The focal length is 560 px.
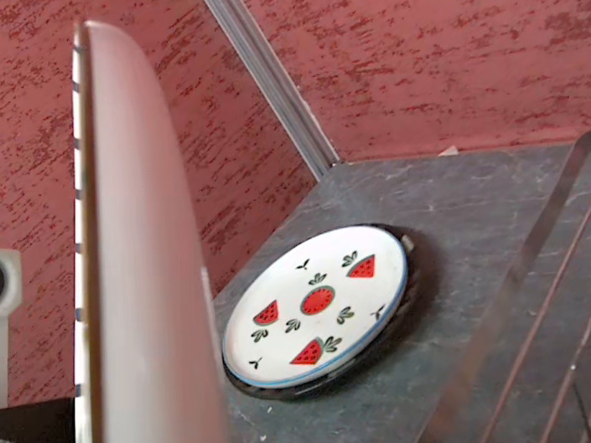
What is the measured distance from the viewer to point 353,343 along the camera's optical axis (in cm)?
52.4

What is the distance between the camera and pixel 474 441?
422 mm

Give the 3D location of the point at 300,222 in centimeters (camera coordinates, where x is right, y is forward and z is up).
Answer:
(-0.1, 80.7, 0.1)

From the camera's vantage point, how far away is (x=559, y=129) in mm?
660

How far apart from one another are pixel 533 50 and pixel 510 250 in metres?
0.200

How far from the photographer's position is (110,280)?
0.220 ft

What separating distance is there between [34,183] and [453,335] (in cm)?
50.7

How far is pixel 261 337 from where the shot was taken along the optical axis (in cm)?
59.8

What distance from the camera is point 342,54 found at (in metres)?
0.772

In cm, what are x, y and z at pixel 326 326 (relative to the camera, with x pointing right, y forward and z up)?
(2.3, 56.3, -9.1)

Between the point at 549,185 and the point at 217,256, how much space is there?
1.453 feet

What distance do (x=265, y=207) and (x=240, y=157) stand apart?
0.278ft

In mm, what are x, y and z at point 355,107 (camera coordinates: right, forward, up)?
(78, 830, 155)

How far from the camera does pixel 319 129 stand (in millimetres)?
920

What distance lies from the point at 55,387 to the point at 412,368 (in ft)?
1.508

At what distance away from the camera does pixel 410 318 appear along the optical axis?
54.5 centimetres

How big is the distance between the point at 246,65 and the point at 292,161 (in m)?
0.162

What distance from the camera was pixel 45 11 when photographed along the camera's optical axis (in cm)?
67.7
